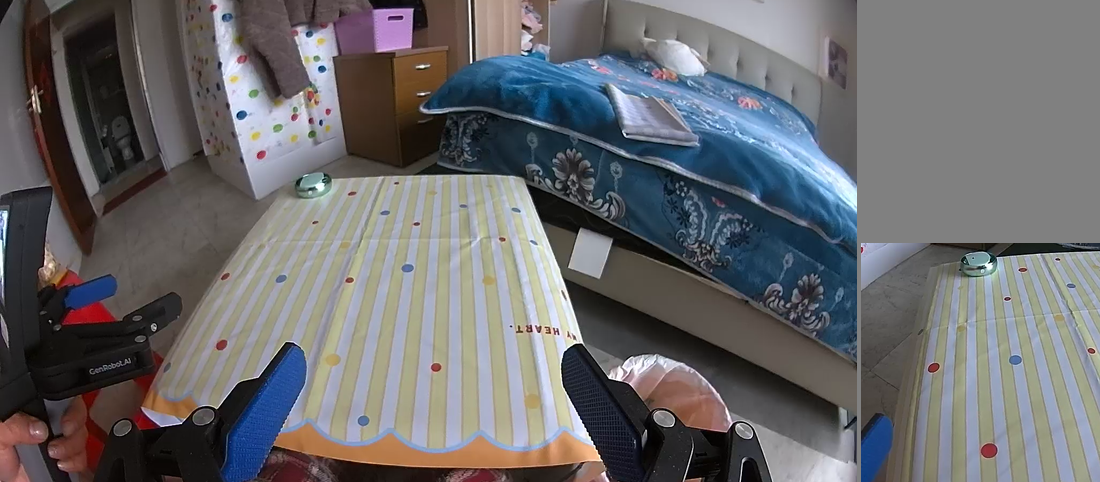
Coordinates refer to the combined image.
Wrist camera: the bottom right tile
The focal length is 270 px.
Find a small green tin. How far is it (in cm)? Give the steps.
Location: (979, 264)
Opposite edges: (959, 264), (997, 264)
Size in the image = 997 - 959 = 38 px
True size ~ 6.8 cm
Distance = focal length * true size / size in the image = 270 * 6.8 / 38 = 48.3 cm
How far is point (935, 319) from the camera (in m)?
0.391
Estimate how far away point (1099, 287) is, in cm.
42.2
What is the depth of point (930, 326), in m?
0.380
